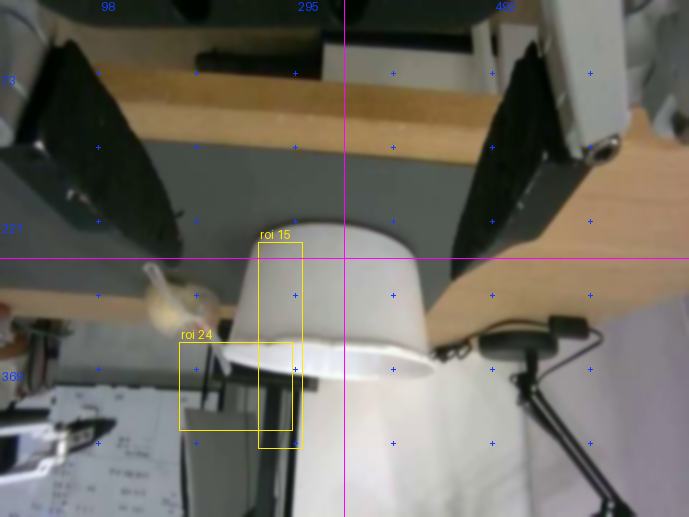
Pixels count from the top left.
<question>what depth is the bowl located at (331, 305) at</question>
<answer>Maybe 12.0 in.</answer>
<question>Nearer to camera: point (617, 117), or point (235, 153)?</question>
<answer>Point (617, 117) is nearer the lens.</answer>
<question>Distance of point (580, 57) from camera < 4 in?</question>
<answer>yes</answer>
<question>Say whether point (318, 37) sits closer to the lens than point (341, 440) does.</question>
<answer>no</answer>
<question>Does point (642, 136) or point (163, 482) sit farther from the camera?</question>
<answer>Point (163, 482) is farther.</answer>
